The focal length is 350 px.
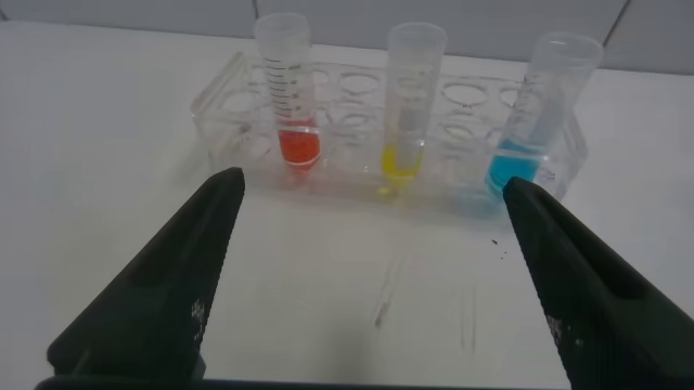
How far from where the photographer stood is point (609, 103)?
35.1 cm

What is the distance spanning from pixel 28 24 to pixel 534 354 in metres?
0.75

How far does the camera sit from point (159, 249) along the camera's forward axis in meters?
0.08

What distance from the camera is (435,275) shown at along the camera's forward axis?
0.23 m

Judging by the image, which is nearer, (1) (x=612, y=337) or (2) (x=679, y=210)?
(1) (x=612, y=337)

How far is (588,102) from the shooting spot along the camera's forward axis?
1.159ft

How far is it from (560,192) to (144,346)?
0.28 metres

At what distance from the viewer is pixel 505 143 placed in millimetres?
217

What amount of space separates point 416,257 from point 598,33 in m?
0.34

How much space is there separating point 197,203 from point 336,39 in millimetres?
392

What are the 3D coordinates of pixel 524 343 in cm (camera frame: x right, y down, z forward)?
(10.0, 8.1, 19.5)

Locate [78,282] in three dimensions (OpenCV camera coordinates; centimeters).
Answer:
(-18.1, 5.7, 23.8)

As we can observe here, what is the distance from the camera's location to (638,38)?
36.8 cm

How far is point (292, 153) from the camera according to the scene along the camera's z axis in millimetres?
243

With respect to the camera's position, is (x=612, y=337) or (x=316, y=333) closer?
(x=612, y=337)

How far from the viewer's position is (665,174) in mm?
283

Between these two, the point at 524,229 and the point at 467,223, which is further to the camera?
the point at 467,223
